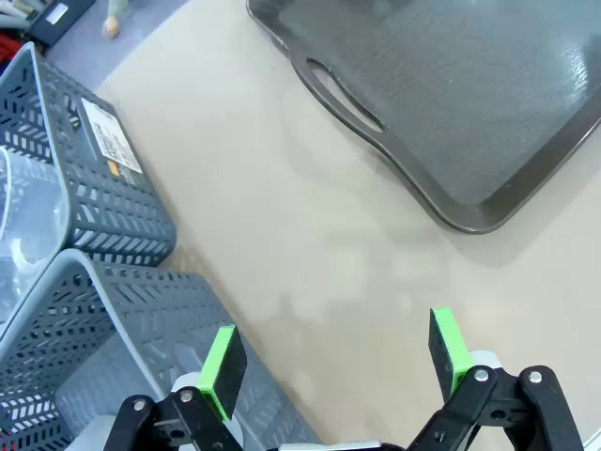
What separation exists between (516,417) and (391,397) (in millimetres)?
166

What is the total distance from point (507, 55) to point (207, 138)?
0.885ft

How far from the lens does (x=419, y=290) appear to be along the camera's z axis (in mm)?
231

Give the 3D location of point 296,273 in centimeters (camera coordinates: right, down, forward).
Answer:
(-0.6, 3.2, 25.3)

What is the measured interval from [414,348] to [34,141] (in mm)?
429

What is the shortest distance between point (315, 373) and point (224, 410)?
14.8cm

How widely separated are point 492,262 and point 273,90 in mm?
221

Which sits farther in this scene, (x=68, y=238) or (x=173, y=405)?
(x=68, y=238)

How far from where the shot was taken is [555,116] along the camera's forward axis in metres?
0.21

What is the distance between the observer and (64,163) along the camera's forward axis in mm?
168

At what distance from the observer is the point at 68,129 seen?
0.19 metres

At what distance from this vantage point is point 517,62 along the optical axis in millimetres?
220

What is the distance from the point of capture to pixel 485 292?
0.22 meters

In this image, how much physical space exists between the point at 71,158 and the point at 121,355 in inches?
7.61

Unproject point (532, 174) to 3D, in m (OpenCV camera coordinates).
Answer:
(0.163, -0.041, 0.203)

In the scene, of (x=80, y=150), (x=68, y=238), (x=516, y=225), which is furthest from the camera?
(x=516, y=225)

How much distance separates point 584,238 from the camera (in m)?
0.20

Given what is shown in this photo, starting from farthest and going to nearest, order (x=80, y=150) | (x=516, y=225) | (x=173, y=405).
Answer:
(x=516, y=225)
(x=80, y=150)
(x=173, y=405)

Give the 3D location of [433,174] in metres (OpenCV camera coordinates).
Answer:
(0.094, -0.041, 0.232)

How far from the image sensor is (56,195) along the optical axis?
0.786 feet

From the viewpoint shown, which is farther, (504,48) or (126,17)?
(126,17)

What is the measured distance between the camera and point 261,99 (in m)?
0.27

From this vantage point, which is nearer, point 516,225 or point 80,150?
point 80,150
